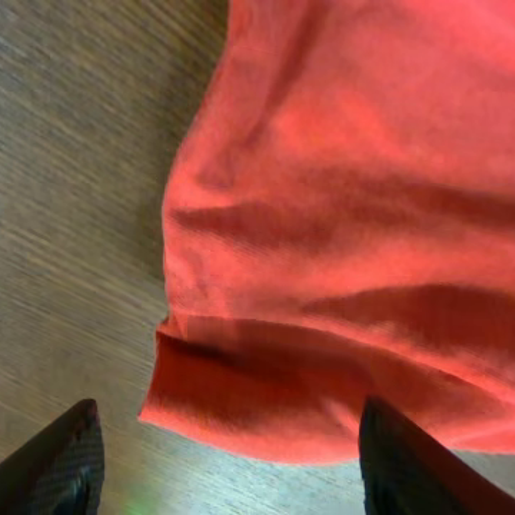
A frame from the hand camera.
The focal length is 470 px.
By how much, and which way, is the orange-red fabric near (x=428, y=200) off to the side of the gripper? No need to be exact.
Answer:
right: 6 cm
After going 9 cm forward, am I still short of the orange-red fabric? Yes or no?
Answer:
no
